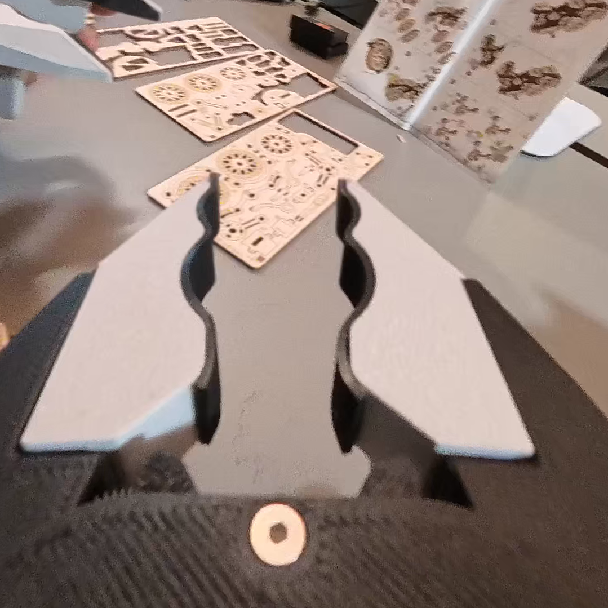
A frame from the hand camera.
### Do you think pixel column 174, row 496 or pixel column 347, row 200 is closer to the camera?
It's pixel column 174, row 496.

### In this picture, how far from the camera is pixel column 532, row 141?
That's 16.3 in.

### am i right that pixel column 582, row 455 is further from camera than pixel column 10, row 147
no

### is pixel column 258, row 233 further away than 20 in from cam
no

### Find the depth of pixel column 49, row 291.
Close to 8.7 in.

